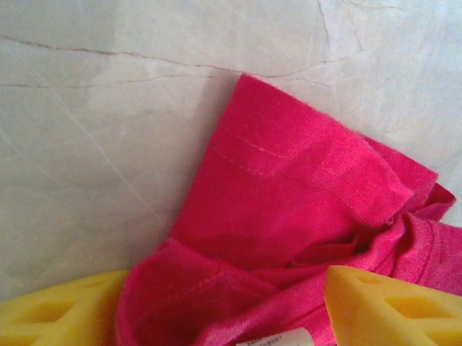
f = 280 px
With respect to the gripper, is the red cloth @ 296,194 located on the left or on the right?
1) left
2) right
2) right

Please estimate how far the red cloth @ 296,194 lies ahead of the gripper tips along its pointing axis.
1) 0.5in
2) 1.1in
2) 1.1in

